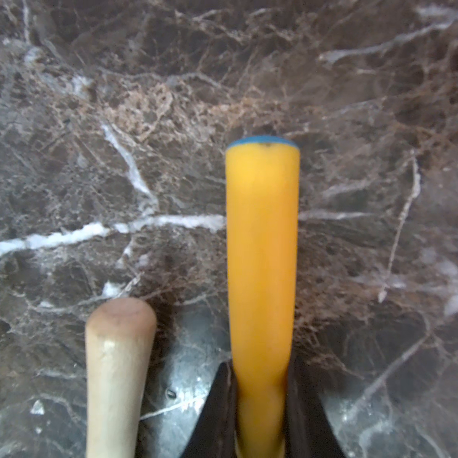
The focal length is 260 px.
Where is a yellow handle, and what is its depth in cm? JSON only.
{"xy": [263, 164], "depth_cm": 7.4}
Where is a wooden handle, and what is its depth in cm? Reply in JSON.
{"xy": [123, 323], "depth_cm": 8.3}
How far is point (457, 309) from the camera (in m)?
0.096
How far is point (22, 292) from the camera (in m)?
0.115
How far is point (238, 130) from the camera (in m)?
0.103
